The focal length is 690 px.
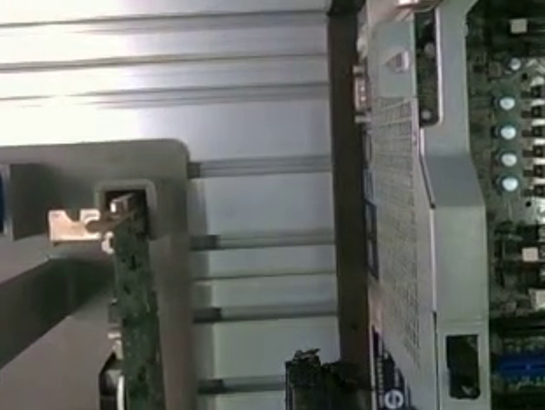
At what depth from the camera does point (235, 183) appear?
37.6 centimetres

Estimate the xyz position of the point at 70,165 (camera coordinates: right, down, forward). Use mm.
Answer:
(-107, -21, 371)

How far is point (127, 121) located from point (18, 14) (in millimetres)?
82

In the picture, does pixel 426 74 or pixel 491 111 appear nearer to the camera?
pixel 426 74

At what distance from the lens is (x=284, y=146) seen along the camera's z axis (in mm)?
374

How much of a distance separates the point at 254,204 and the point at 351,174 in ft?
0.185

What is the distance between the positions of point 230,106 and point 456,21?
175 millimetres

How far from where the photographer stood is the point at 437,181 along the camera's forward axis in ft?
0.698

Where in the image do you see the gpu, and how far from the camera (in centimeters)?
(139, 330), 31.9 centimeters

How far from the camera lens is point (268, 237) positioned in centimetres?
37.8

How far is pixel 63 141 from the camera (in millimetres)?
375

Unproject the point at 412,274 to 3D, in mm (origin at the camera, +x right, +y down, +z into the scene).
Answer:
(50, 24, 244)

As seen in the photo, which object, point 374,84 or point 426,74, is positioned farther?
point 374,84

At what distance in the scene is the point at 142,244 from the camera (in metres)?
0.333

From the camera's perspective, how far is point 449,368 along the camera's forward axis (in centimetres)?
21.1

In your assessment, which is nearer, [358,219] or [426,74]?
[426,74]

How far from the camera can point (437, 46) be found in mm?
219

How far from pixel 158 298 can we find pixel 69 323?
4.9 cm
